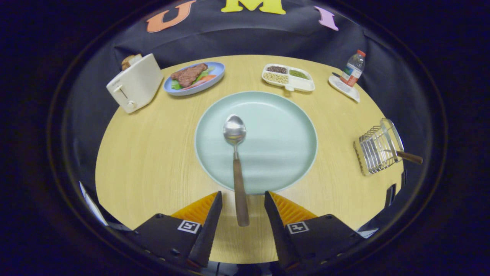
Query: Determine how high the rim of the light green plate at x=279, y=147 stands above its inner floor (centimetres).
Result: 2
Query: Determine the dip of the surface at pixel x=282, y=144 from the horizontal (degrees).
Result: 3
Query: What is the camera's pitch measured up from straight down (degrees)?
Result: 28
